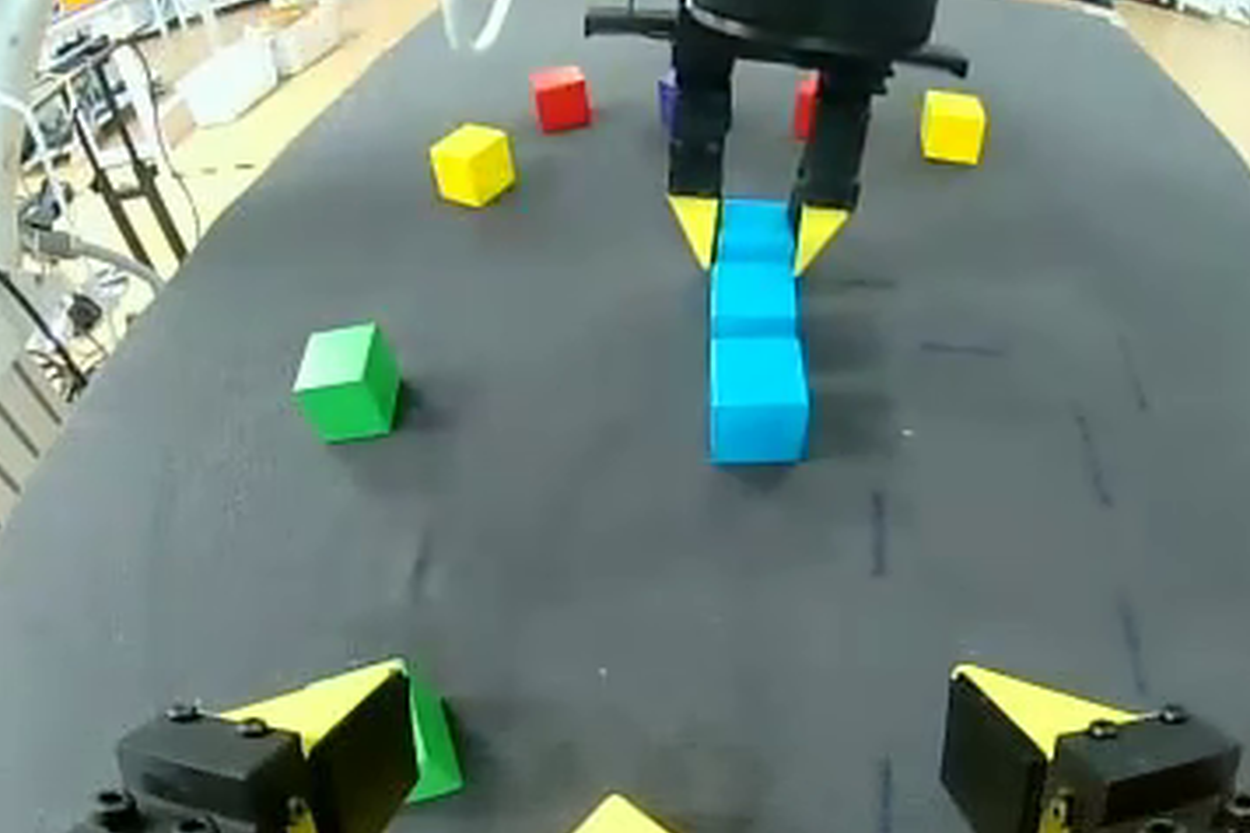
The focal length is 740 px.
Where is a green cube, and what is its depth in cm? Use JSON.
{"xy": [351, 383], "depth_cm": 23.8}
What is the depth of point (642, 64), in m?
0.473
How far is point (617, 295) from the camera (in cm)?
30.6
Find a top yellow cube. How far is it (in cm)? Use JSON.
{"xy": [950, 113], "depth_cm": 35.8}
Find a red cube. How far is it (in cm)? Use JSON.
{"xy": [561, 92], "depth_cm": 39.5}
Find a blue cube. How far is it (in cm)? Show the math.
Location: (758, 393)
Endpoints: (759, 337), (759, 463)
Span in pixels = 463 - 337 = 126 px
Real span ≈ 4.1 cm
Depth = focal length × real span / span in pixels = 740 × 4.1 / 126 = 24.1 cm
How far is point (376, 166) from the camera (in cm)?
40.1
